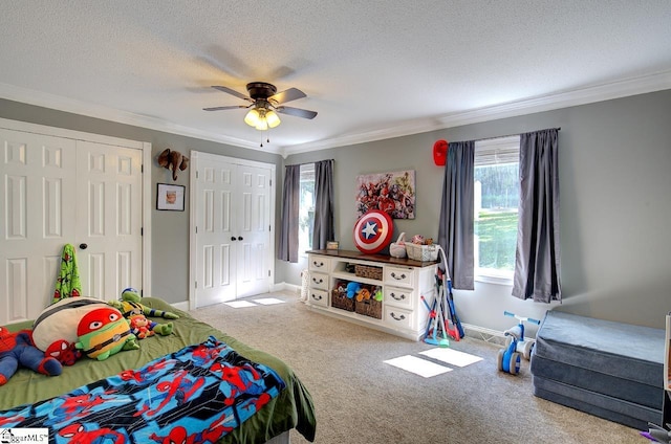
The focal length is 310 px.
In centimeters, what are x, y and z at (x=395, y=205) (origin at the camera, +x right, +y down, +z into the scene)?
(79, -21, 400)

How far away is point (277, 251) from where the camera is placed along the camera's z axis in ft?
17.5

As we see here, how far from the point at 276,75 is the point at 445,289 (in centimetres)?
276

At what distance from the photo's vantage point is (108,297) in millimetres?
3541

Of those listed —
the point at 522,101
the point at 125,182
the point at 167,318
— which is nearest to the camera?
the point at 167,318

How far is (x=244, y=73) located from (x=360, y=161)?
7.28 ft

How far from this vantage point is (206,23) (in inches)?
72.8

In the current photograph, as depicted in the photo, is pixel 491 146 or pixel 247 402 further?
pixel 491 146

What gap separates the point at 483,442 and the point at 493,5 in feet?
8.16

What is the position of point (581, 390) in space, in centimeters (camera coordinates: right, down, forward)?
(171, 117, 213)

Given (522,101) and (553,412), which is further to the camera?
(522,101)

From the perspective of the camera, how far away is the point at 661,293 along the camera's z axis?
248 cm

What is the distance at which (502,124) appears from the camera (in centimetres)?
322

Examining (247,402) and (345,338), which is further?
(345,338)

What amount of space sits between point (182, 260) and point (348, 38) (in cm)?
351

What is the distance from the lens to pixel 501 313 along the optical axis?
3.23 m

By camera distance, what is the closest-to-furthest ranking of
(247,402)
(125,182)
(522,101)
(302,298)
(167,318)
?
(247,402) < (167,318) < (522,101) < (125,182) < (302,298)

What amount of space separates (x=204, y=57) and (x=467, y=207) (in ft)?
9.42

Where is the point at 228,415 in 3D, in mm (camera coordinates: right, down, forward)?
(-416, 749, 1187)

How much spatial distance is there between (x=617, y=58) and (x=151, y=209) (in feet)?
15.6

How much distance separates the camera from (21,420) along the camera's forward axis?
101 centimetres

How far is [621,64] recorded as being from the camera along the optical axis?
2271mm

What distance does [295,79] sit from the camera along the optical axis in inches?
102
